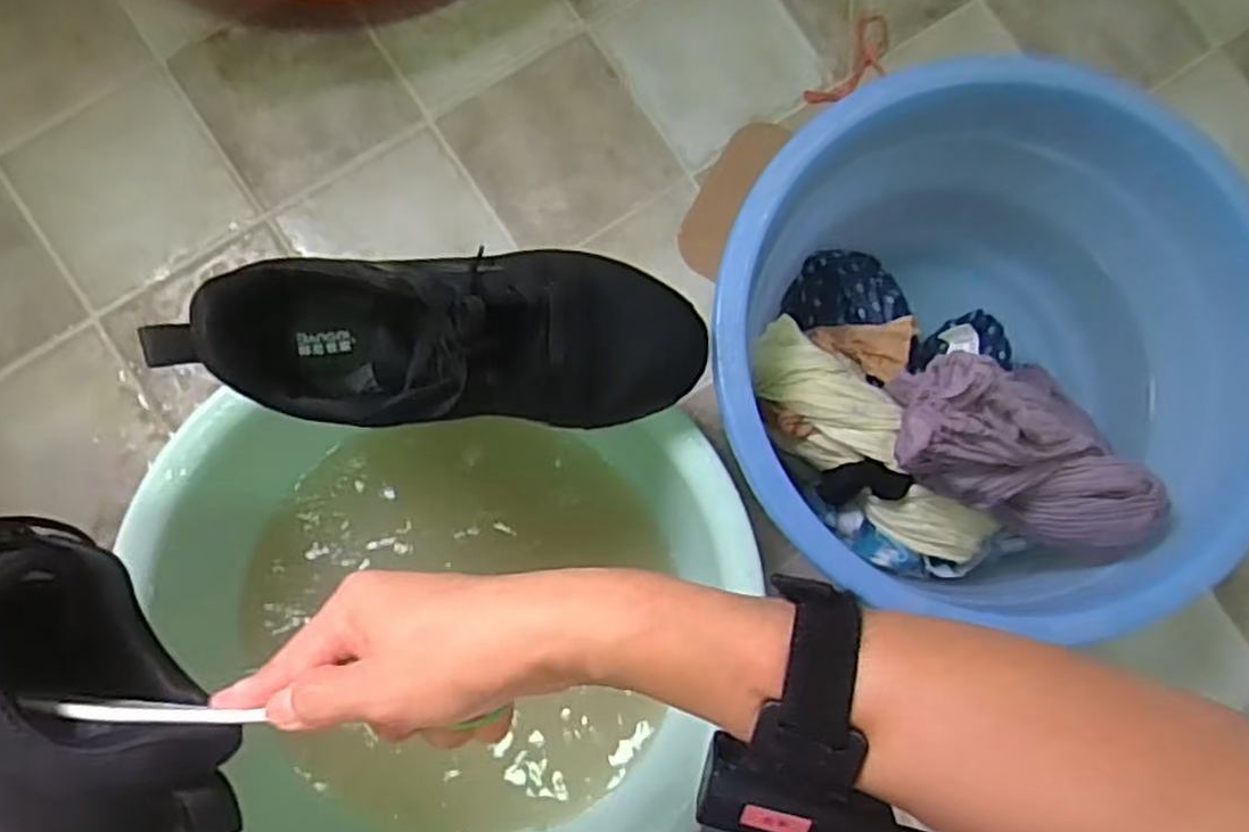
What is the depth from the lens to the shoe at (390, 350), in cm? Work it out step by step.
Edge pixels: (138, 339), (709, 339)
Physical size across the view ≈ 32.0 cm
Apparent size = 709 - 138 = 571 px
Focal length ≈ 820 px
Depth = focal length · physical size / apparent size = 820 · 32.0 / 571 = 46.0 cm
